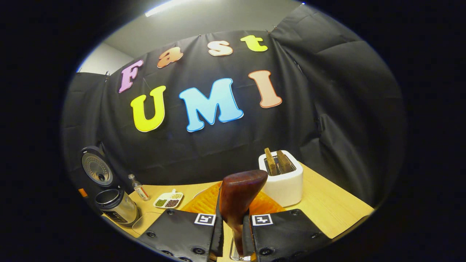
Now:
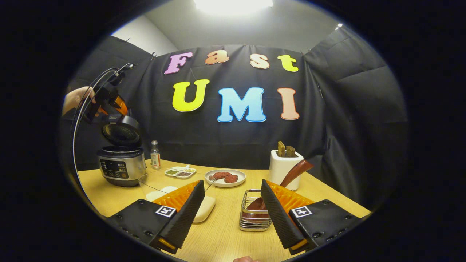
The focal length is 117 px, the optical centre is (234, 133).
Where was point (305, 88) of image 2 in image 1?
[280, 67]
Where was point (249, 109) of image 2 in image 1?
[220, 107]
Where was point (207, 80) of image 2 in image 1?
[163, 87]
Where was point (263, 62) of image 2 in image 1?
[224, 48]
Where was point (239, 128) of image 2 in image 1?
[215, 133]
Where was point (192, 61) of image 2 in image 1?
[144, 69]
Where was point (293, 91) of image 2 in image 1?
[267, 72]
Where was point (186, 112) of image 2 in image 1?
[152, 130]
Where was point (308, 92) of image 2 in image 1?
[285, 71]
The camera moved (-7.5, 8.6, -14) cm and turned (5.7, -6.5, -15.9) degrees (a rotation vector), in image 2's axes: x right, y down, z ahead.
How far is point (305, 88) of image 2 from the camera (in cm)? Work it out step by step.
Same point in image 1: (280, 67)
Lens distortion: too large to triangulate
Depth ~ 85.5 cm
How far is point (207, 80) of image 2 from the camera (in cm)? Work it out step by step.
Same point in image 1: (163, 87)
Lens distortion: too large to triangulate
Depth ~ 83.7 cm
